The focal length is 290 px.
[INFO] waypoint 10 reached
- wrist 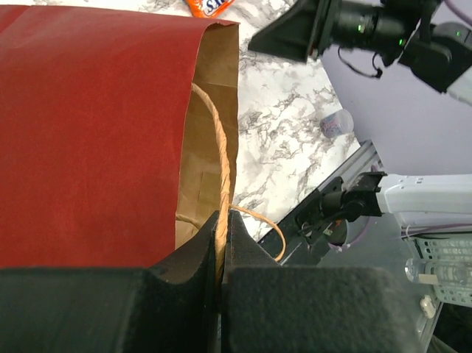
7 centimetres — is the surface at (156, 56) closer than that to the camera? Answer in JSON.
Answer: {"estimate": false}
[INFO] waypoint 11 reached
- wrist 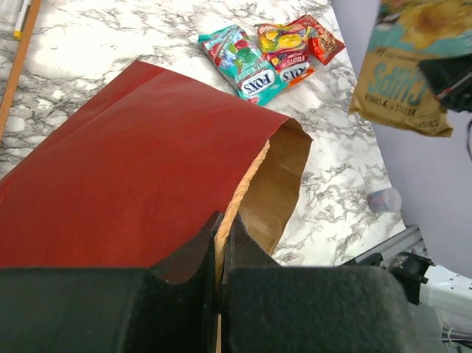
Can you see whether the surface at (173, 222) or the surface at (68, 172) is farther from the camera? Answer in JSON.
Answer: {"estimate": "surface at (68, 172)"}
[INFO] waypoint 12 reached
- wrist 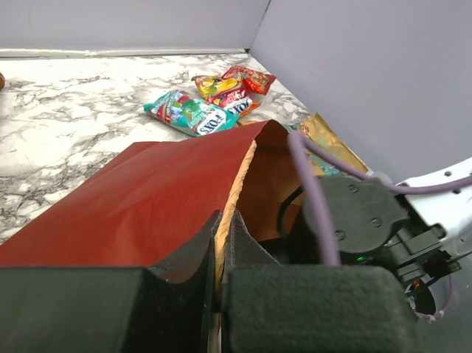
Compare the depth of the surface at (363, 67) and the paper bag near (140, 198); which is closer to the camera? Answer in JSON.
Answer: {"estimate": "paper bag near (140, 198)"}
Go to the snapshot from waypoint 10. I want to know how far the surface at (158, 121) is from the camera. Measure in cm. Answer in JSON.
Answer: {"estimate_cm": 14.1}
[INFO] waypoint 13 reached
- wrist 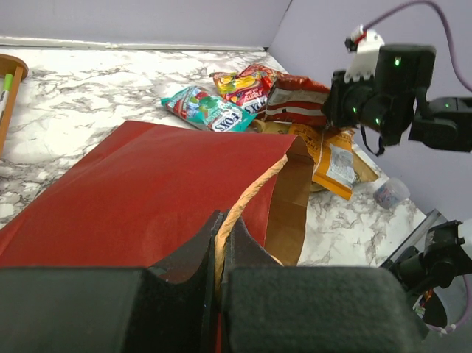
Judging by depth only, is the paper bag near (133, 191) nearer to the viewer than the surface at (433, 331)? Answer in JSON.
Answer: {"estimate": true}
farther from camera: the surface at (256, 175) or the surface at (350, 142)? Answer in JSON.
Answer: {"estimate": "surface at (350, 142)"}
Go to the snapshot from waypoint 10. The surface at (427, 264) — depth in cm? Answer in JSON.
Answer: {"estimate_cm": 84.5}
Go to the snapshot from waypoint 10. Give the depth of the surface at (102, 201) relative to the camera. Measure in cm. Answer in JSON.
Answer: {"estimate_cm": 13.6}
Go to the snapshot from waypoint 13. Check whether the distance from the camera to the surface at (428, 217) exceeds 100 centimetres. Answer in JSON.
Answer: {"estimate": false}
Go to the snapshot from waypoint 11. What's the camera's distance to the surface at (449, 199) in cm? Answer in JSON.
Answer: {"estimate_cm": 72.8}
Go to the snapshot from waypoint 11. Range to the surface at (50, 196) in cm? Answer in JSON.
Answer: {"estimate_cm": 21.2}
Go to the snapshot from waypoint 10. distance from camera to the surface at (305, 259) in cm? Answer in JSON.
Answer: {"estimate_cm": 59.3}
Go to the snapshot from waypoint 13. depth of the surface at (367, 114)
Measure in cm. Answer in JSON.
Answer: {"estimate_cm": 43.4}
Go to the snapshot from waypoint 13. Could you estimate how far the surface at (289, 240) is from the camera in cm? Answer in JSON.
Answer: {"estimate_cm": 29.8}
